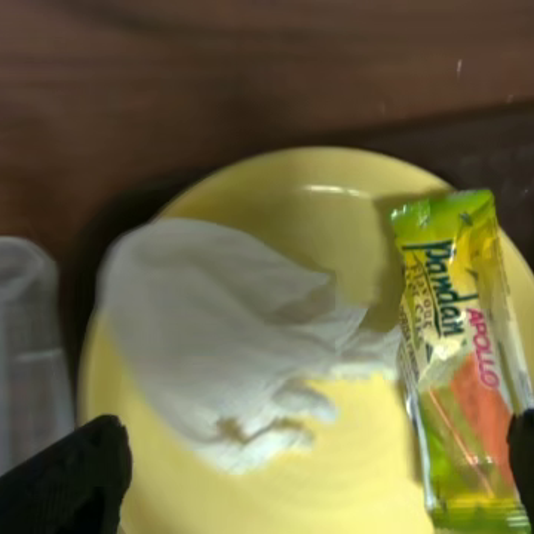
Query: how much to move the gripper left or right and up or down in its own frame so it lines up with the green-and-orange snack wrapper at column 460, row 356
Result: Shift 6.0cm right and 4.7cm down.
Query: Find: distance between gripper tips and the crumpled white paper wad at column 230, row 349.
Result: The gap is 9.0cm.
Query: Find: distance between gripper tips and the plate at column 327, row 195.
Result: The gap is 13.8cm.
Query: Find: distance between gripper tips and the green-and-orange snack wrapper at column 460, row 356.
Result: The gap is 11.9cm.
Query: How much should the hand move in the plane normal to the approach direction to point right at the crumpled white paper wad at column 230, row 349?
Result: It's 3.1cm left and 3.4cm down.
